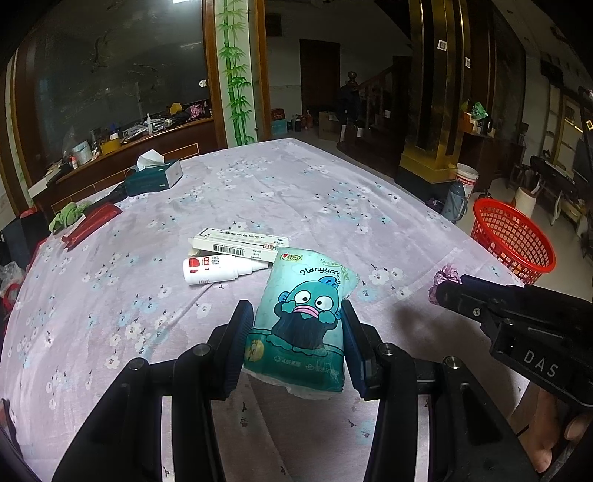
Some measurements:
If the teal tissue pack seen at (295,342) and the red pouch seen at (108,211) exchange spots in this image, where does the red pouch sit relative to the teal tissue pack, right or left?
Right.

To back away from the red pouch, should the gripper move toward the right or left side of the image?
Right.

With y measured downward from the top of the image, whose center has the higher y number, the teal tissue pack or the red pouch?
The teal tissue pack.

In OpenGL-style texture coordinates with v = 0 at the bottom of the image, which has the smaller v, the teal tissue pack or the small white bottle seen at (213,268)?
The teal tissue pack.

